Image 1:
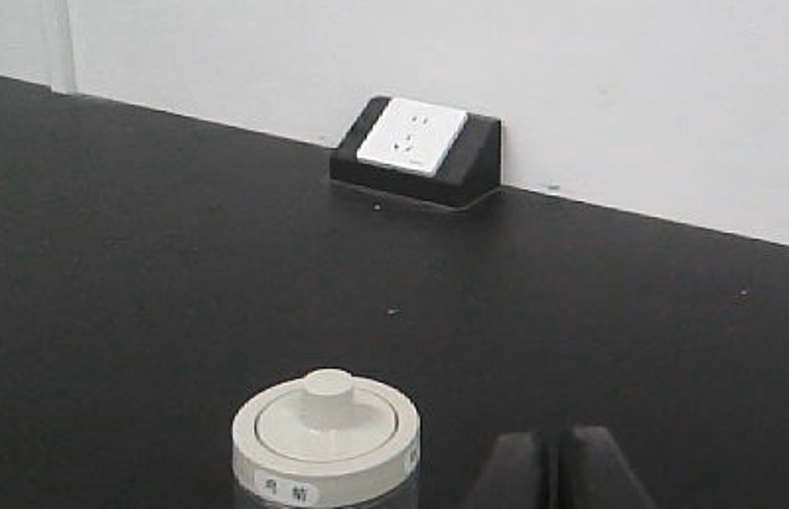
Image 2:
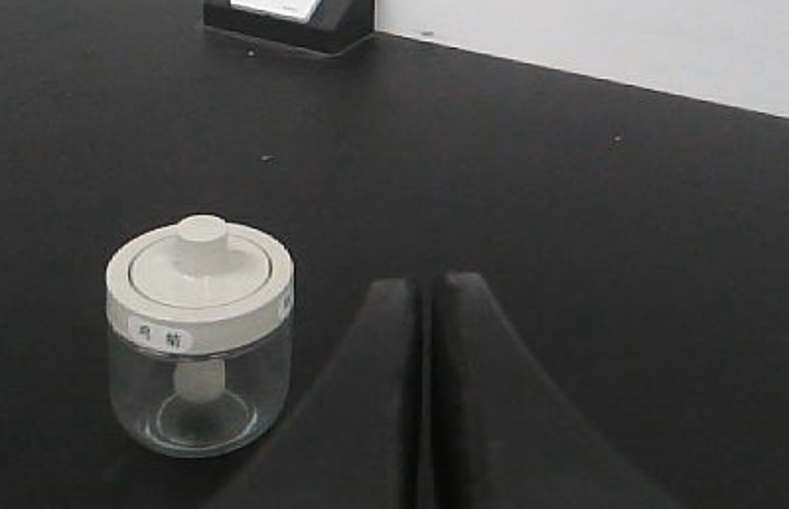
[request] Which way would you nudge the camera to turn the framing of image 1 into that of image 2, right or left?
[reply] right
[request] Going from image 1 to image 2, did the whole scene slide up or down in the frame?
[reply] up
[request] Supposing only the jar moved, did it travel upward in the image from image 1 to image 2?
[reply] yes
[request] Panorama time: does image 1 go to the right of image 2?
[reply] no
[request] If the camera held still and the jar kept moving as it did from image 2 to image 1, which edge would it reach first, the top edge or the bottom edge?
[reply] the bottom edge
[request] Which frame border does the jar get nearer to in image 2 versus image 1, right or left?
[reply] left
